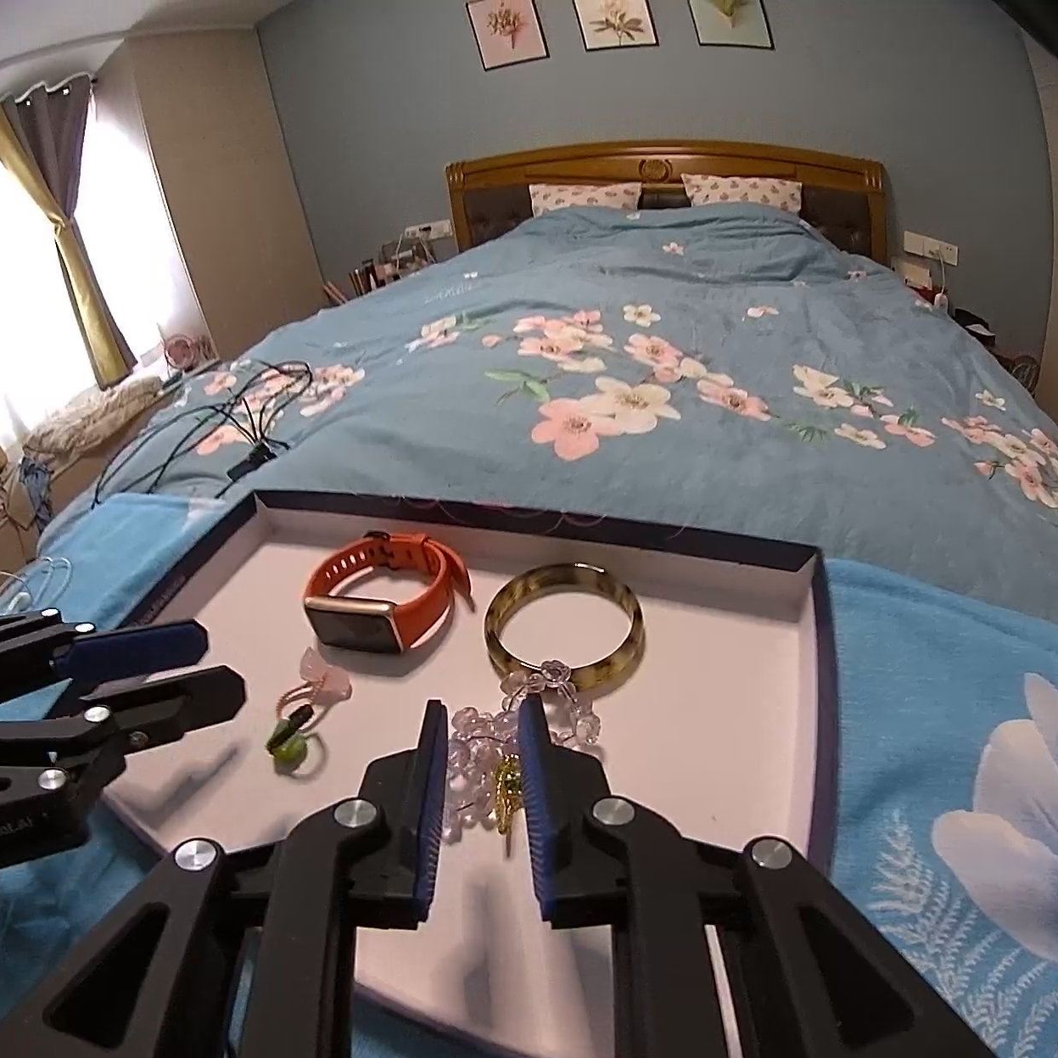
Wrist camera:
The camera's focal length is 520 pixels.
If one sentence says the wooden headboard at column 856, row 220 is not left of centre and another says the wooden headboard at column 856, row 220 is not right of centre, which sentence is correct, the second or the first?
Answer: the first
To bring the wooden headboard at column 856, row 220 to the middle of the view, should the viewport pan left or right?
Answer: right
